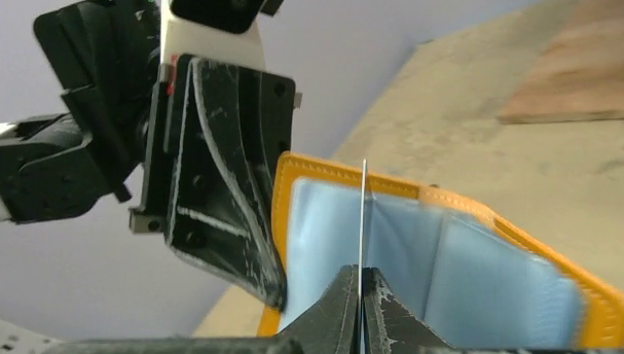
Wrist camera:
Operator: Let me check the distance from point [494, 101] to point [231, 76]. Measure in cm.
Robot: Around 40.6 cm, point to point.
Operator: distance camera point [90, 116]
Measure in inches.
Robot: Roughly 11.9 in.
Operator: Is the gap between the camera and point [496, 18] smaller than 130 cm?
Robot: Yes.
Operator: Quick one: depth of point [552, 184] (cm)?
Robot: Estimated at 36.7 cm.
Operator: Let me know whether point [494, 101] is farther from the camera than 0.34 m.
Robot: Yes.
